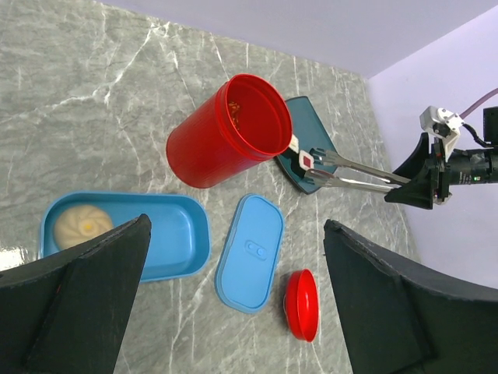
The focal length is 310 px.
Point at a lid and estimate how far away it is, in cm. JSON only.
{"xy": [250, 256], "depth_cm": 48.2}
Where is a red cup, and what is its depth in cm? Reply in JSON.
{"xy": [212, 147], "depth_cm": 36.8}
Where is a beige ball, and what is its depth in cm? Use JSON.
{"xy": [80, 224], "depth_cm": 31.7}
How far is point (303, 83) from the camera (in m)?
0.720
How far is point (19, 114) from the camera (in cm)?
34.0
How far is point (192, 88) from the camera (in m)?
0.506
